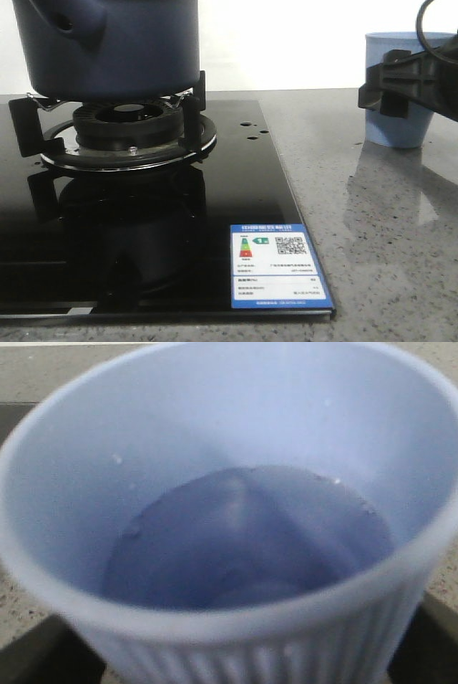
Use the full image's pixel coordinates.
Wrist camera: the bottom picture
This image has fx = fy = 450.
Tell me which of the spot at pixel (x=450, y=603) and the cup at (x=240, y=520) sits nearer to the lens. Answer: cup at (x=240, y=520)
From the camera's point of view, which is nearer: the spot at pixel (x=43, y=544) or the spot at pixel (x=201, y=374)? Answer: spot at pixel (x=43, y=544)
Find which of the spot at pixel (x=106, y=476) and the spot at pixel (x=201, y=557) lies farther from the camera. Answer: spot at pixel (x=201, y=557)
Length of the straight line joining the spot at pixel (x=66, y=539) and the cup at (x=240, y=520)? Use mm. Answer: 51
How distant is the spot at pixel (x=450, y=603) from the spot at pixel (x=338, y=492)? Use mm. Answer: 81
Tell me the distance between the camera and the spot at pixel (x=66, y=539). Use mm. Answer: 96
